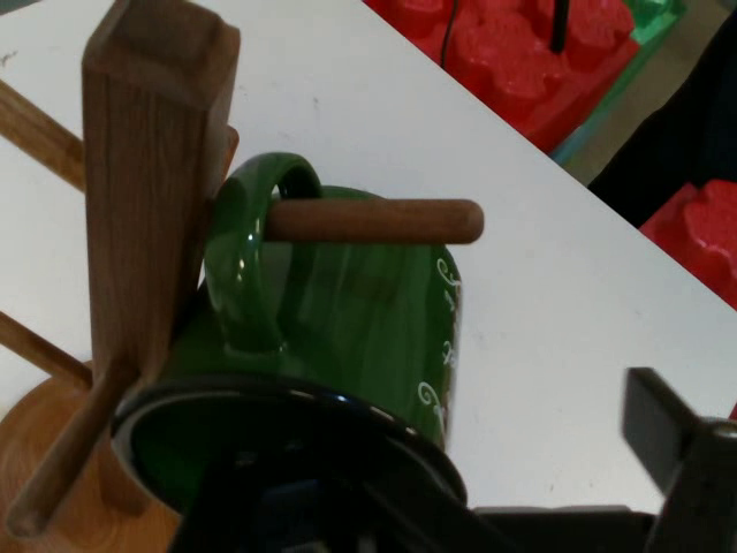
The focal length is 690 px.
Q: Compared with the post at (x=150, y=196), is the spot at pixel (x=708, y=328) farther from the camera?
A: yes
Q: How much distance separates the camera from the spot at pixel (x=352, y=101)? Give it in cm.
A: It's about 59.3 centimetres away.
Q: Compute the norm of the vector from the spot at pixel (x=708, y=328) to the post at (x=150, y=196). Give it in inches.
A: Close to 21.1 inches.
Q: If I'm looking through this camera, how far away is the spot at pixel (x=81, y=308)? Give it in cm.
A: Depth: 43.1 centimetres.
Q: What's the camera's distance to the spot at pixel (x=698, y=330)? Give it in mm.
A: Roughly 563 millimetres from the viewpoint.
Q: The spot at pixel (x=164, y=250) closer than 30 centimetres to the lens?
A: yes
